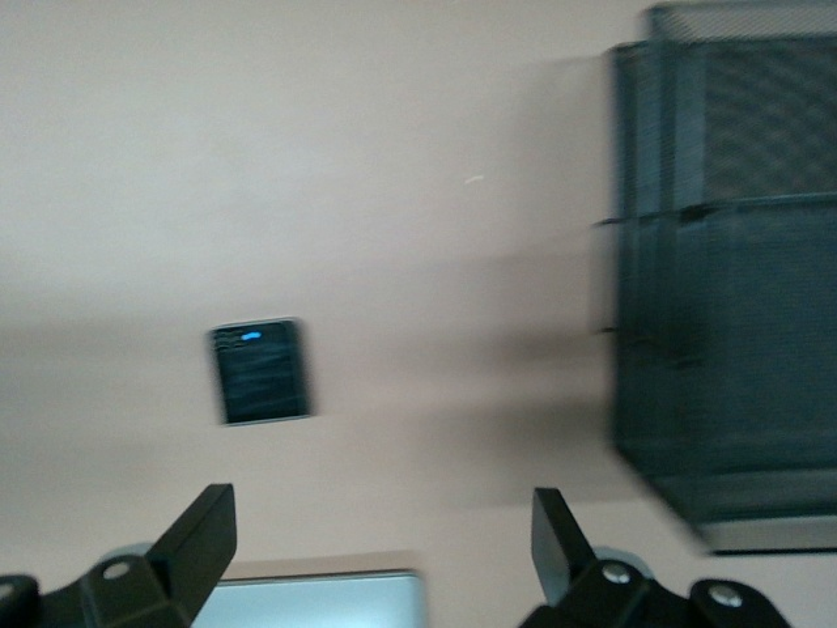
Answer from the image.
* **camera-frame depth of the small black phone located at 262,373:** 17 inches
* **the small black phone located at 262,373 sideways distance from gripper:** left 5 inches
